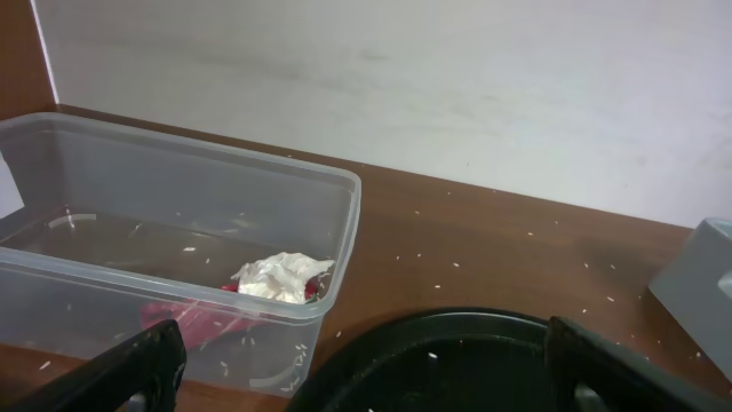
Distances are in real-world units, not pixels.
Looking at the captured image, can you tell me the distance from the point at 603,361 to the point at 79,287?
0.248 m

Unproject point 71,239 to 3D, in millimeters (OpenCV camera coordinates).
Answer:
(-284, 31, 353)

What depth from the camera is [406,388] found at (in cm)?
27.7

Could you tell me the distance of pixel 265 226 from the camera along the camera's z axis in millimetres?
388

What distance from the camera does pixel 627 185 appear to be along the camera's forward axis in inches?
24.38

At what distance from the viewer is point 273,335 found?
22.3 centimetres

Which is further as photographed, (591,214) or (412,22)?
(591,214)

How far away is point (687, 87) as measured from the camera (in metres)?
0.541

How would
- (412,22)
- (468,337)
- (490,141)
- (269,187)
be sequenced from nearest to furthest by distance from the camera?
1. (468,337)
2. (269,187)
3. (412,22)
4. (490,141)

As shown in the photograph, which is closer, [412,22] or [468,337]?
[468,337]

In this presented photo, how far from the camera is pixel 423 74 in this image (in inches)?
22.24

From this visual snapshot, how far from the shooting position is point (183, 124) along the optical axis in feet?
2.084

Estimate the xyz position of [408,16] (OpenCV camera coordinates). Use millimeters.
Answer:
(60, -273, 529)

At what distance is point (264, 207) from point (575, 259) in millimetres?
403

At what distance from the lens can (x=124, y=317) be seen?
223mm

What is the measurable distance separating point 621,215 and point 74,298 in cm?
74.9
